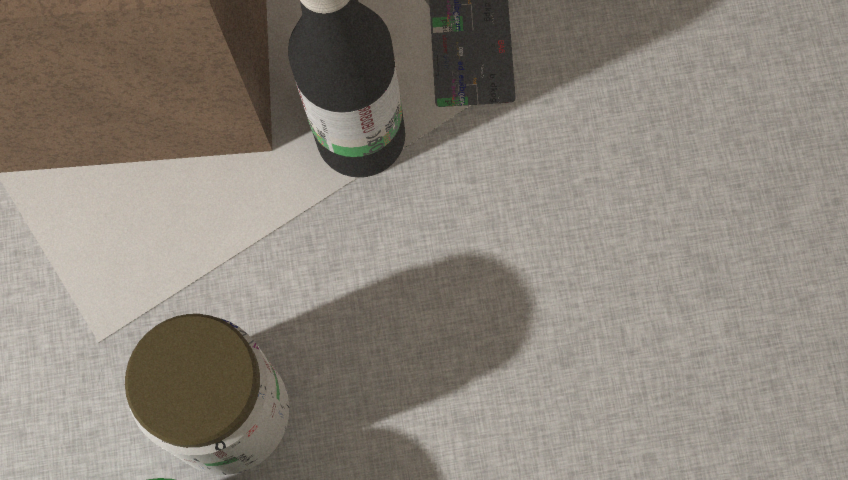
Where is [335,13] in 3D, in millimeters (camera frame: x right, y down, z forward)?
(-46, -117, 708)

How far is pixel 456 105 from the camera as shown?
0.916 metres

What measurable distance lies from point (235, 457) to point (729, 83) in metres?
0.408

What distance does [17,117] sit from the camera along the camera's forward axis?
829mm

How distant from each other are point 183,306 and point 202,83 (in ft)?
0.533

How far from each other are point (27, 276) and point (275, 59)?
8.64 inches

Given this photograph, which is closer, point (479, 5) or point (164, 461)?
point (164, 461)

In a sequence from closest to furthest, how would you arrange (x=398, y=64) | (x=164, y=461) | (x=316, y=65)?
1. (x=316, y=65)
2. (x=164, y=461)
3. (x=398, y=64)

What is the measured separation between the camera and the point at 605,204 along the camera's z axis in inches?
35.20

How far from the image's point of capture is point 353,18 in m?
0.726

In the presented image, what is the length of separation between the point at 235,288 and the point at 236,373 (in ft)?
0.467

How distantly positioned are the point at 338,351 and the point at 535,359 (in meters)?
0.126

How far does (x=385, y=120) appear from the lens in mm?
833

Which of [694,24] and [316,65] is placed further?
[694,24]

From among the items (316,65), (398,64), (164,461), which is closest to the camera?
(316,65)

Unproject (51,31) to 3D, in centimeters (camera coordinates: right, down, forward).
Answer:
(-19.7, -11.0, 72.2)

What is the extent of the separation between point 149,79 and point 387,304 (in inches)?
8.33

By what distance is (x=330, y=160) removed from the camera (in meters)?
0.891

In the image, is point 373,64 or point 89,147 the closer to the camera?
point 373,64

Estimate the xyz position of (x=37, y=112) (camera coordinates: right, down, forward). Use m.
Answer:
(-0.233, -0.077, 0.823)

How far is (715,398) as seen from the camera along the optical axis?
85.5 centimetres

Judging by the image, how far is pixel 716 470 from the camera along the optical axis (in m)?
0.842

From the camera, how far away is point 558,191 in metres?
0.898
